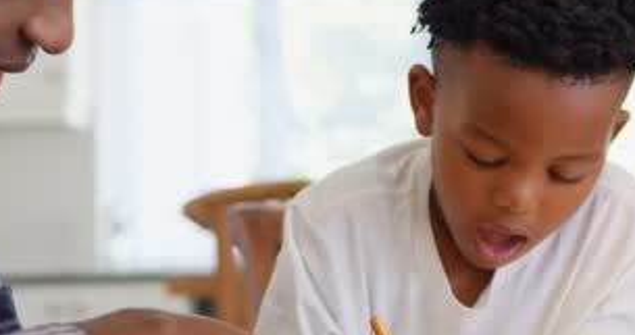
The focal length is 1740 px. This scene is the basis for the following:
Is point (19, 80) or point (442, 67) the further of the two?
point (19, 80)

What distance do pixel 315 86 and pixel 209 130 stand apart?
41 centimetres

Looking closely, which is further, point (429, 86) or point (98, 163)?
point (98, 163)

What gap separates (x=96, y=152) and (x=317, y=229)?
4319 mm

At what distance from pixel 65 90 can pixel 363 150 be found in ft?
3.68

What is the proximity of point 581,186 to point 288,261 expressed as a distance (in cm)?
26

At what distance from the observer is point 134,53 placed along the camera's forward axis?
6.20 m

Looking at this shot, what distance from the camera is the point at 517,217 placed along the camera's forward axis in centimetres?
140

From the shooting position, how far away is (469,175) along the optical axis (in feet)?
4.71

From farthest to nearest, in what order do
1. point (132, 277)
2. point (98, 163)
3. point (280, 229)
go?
point (98, 163) → point (132, 277) → point (280, 229)

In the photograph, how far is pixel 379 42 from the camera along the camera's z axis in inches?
240

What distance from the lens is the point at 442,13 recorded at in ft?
4.90

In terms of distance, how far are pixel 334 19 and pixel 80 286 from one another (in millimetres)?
1709

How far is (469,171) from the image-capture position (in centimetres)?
144

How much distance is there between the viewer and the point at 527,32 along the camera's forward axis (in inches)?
55.9

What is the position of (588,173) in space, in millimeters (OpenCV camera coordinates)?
(226, 5, 1443)

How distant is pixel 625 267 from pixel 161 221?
470 cm

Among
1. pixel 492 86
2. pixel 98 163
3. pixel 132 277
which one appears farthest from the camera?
pixel 98 163

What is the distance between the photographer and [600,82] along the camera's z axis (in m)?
1.44

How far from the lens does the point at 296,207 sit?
157cm

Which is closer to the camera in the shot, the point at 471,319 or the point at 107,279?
the point at 471,319

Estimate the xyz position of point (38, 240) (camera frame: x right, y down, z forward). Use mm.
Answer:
(-910, 238, 5706)

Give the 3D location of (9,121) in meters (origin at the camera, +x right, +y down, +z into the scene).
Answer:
(-0.98, -0.15, 5.56)
